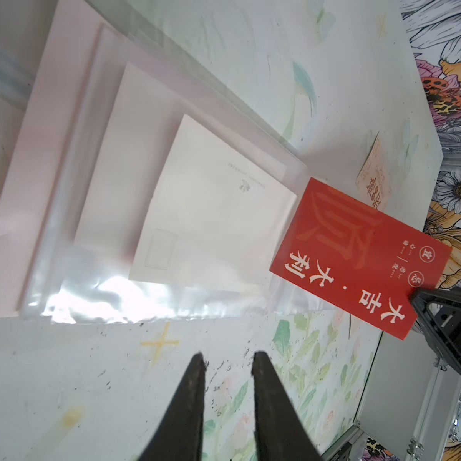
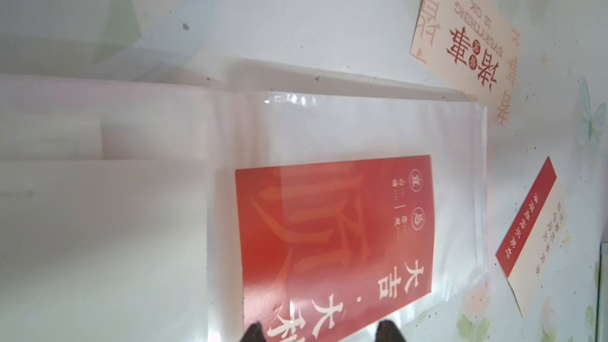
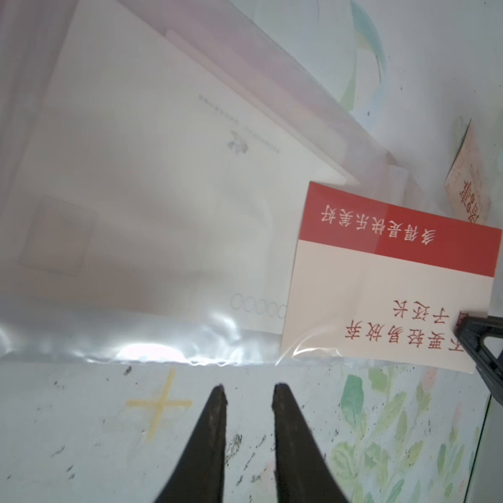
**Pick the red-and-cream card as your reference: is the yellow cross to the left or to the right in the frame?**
Left.

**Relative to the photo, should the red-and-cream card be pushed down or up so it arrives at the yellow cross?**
Down.

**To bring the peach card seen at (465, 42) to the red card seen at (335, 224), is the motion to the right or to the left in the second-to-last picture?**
Left.

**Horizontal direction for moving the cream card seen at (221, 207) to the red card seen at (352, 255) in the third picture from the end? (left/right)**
Right.

